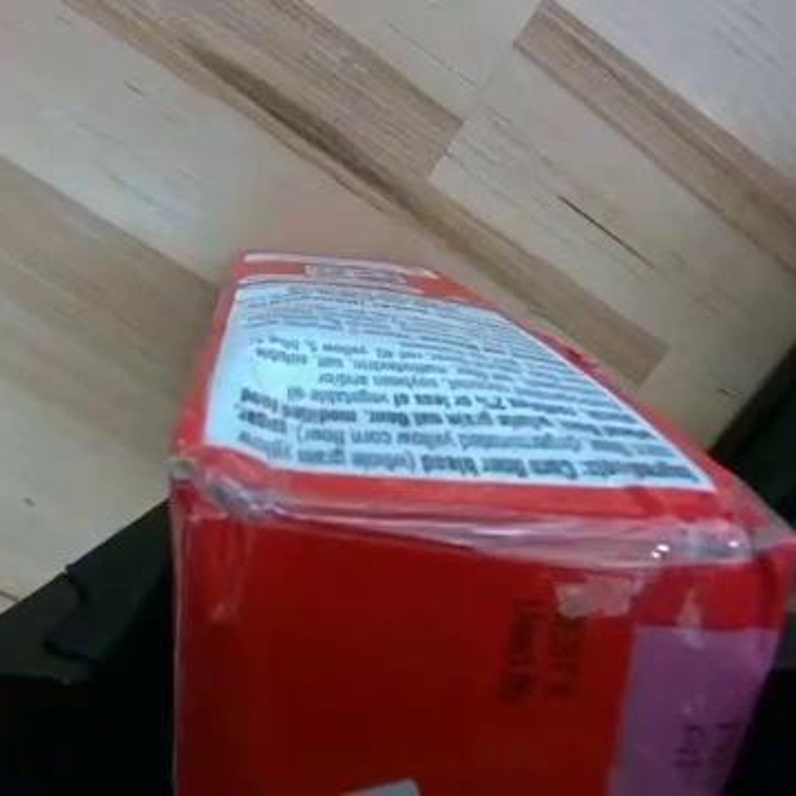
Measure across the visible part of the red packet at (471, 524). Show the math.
Real size ~ 4.6 cm
Endpoints: (175, 524), (779, 524)
Size in pixels = 779 - 175 = 604 px
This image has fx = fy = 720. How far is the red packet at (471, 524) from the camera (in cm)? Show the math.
Depth = focal length * real size / size in pixels = 720 * 4.6 / 604 = 5.5 cm
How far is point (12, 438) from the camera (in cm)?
16.7
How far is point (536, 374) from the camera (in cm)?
8.2
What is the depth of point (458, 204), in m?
0.156
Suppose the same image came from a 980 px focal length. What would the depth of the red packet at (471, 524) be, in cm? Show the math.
Depth = focal length * real size / size in pixels = 980 * 4.6 / 604 = 7.5 cm
